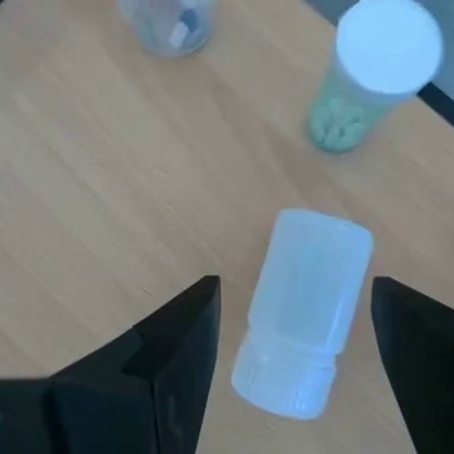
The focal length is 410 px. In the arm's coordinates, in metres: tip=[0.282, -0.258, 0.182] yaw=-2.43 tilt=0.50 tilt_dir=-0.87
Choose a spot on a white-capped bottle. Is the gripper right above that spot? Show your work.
White-capped bottle: at (299, 320)
Spot straight below the gripper: (290, 293)
Gap right in the picture ~ 0.002 m
Gap up in the picture ~ -0.008 m
Picture right, in the arm's axes = (cos(yaw), sin(yaw)) = (cos(-2.43), sin(-2.43)) = (-0.757, -0.653)
Picture up, in the arm's axes = (-sin(yaw), cos(yaw)) = (0.653, -0.757)
Move = gap right * picture right + gap up * picture up = 0.002 * (-0.757, -0.653) + (-0.008) * (0.653, -0.757) = (-0.007, 0.005) m
Target = tip + move = (0.282, -0.258) + (-0.007, 0.005) = (0.275, -0.253) m
Length of the move = sqrt((-0.007)**2 + 0.005**2) = 0.009 m
Lined up (within 0.02 m)? 0.009 < 0.02, so yes
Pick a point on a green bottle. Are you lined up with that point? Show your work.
Green bottle: at (367, 69)
Spot straight below the gripper: (290, 293)
Gap right in the picture ~ 0.017 m
Gap up in the picture ~ 0.054 m
Picture right, in the arm's axes = (cos(yaw), sin(yaw)) = (cos(-2.43), sin(-2.43)) = (-0.757, -0.653)
Picture up, in the arm's axes = (-sin(yaw), cos(yaw)) = (0.653, -0.757)
Move = gap right * picture right + gap up * picture up = 0.017 * (-0.757, -0.653) + 0.054 * (0.653, -0.757) = (0.022, -0.052) m
Target = tip + move = (0.282, -0.258) + (0.022, -0.052) = (0.304, -0.310) m
Length of the move = sqrt(0.022**2 + (-0.052)**2) = 0.056 m
Lined up (within 0.02 m)? 0.056 >= 0.02, so no
